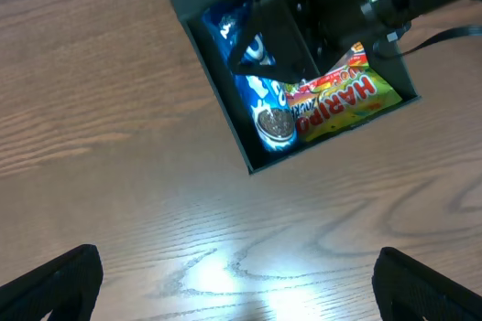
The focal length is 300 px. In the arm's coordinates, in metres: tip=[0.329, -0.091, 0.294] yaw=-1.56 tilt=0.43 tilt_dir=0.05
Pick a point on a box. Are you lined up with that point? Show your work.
Box: pixel (191, 10)
Spot straight below the gripper: (238, 176)
Error right in the image ≈ -0.052 m
Error up in the image ≈ 0.185 m
Image right, in the arm's axes = (cos(yaw), sin(yaw)) = (cos(-1.56), sin(-1.56)) = (0.011, -1.000)
Image up, in the arm's axes = (-sin(yaw), cos(yaw)) = (1.000, 0.011)
Move = error right × image right + error up × image up = -0.052 × (0.011, -1.000) + 0.185 × (1.000, 0.011) = (0.184, 0.054) m
New position = tip + move = (0.329, -0.091) + (0.184, 0.054) = (0.513, -0.037) m
Distance to move = √(0.184² + 0.054²) = 0.192 m
Lined up (within 0.02 m)? 0.192 ≥ 0.02, so no
